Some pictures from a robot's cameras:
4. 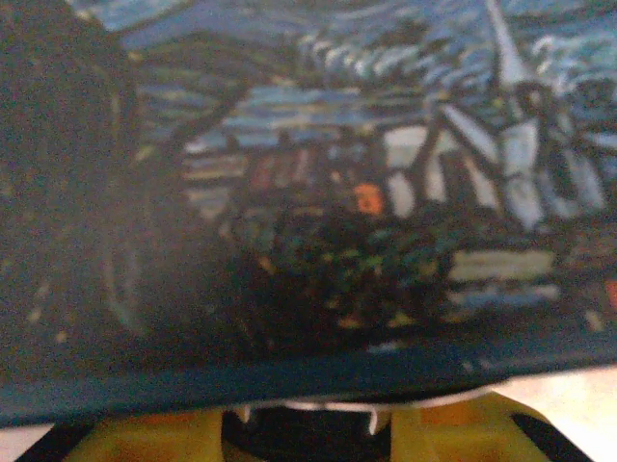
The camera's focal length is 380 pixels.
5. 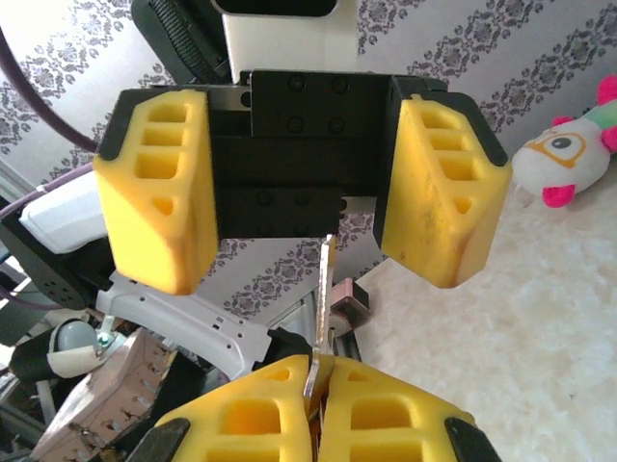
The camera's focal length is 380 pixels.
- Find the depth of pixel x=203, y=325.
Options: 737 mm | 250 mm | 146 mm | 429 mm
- 429 mm
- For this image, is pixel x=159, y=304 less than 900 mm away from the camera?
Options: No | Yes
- Yes
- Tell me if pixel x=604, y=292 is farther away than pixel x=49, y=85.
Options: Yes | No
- No
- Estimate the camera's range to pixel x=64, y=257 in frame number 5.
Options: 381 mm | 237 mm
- 381 mm
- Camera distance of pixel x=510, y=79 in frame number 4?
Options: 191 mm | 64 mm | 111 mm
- 64 mm
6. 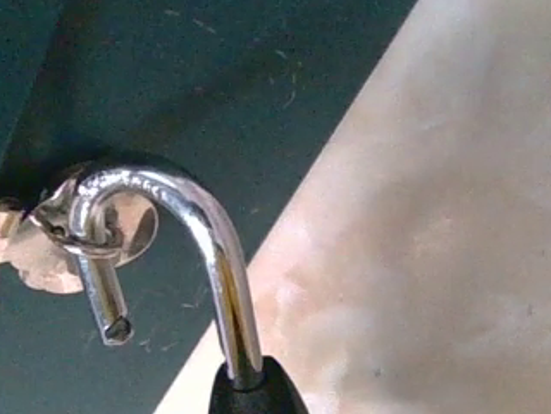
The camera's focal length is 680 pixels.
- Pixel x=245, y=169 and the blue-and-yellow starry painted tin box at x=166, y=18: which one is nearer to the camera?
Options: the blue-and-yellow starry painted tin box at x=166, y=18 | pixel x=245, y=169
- the blue-and-yellow starry painted tin box at x=166, y=18
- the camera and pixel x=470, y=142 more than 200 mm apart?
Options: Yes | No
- No
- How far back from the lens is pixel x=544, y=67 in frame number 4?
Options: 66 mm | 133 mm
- 66 mm
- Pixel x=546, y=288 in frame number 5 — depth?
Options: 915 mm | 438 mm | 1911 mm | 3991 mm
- 438 mm
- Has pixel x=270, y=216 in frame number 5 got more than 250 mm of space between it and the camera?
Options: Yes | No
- No
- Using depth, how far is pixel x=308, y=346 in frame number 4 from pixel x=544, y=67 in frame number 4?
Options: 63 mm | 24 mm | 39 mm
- 63 mm
